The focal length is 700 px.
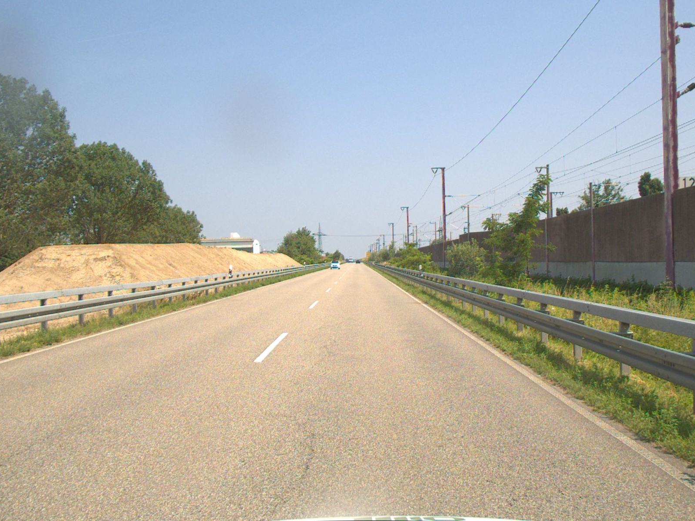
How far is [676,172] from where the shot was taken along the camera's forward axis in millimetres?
22453

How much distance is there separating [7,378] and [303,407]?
457 centimetres

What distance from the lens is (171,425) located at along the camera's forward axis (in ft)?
21.5

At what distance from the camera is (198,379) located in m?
9.12

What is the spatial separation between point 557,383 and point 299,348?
4.87 metres

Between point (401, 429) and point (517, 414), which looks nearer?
point (401, 429)

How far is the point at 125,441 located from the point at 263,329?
9419 mm

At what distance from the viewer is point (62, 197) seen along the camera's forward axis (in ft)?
139

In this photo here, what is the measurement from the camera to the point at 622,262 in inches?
1055

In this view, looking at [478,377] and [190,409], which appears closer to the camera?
[190,409]

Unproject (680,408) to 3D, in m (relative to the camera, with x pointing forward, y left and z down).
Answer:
(6.87, -3.31, 1.41)

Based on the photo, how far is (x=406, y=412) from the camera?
7.07 meters

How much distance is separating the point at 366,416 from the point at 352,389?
149 cm

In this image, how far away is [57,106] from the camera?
1583 inches

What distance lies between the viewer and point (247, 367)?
33.1 feet

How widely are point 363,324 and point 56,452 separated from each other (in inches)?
453

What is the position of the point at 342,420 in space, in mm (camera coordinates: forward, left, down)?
(6768, 49, 1473)

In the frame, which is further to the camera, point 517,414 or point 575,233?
point 575,233

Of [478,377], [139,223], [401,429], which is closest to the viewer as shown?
[401,429]

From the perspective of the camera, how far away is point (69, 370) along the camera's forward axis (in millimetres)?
10108

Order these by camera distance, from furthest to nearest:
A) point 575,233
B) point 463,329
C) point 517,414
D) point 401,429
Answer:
1. point 575,233
2. point 463,329
3. point 517,414
4. point 401,429

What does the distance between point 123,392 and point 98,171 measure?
54506 mm

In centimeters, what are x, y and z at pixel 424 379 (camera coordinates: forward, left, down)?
(903, -100, 146)
